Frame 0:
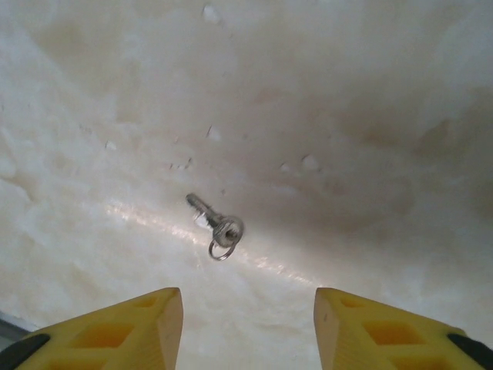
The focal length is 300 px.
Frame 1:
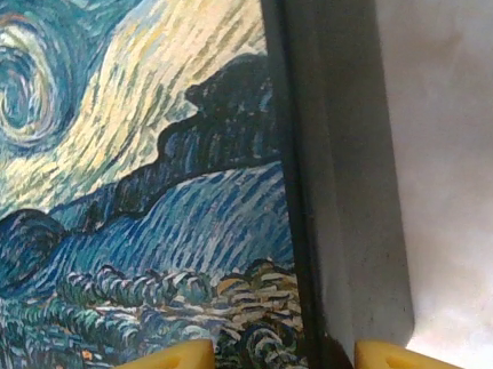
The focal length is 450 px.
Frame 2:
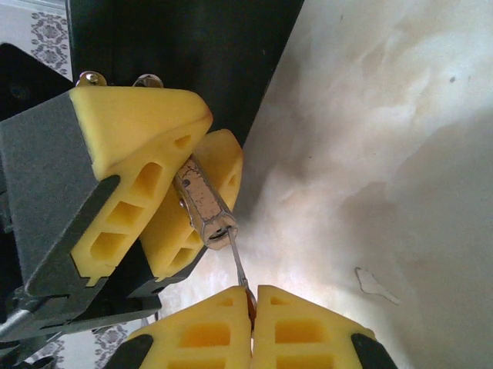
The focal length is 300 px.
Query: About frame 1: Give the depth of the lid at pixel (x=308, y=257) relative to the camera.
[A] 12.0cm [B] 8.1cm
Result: [B]
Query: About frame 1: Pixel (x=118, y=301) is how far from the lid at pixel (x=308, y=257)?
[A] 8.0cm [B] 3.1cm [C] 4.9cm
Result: [C]
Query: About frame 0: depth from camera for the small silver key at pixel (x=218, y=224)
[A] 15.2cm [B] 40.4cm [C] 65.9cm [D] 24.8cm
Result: [A]
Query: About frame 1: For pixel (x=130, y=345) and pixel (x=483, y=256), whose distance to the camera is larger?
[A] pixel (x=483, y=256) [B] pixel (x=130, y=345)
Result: [A]
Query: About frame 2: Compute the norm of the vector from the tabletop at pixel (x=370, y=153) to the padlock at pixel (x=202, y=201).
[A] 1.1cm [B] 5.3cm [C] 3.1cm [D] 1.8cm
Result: [B]
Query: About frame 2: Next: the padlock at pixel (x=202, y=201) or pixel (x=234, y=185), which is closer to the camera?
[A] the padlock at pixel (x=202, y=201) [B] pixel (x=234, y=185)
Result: [A]
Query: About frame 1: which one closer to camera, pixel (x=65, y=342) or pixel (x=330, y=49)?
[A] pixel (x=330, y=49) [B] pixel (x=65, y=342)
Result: [A]
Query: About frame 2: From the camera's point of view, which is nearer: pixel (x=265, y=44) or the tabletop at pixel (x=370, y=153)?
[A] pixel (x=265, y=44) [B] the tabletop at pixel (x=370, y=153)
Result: [B]
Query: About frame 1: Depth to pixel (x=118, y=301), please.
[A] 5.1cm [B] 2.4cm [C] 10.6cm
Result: [C]
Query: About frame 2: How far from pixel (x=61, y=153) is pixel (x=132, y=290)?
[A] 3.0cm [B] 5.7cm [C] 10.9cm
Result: [B]
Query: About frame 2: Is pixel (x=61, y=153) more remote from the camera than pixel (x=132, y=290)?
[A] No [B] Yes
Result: [A]
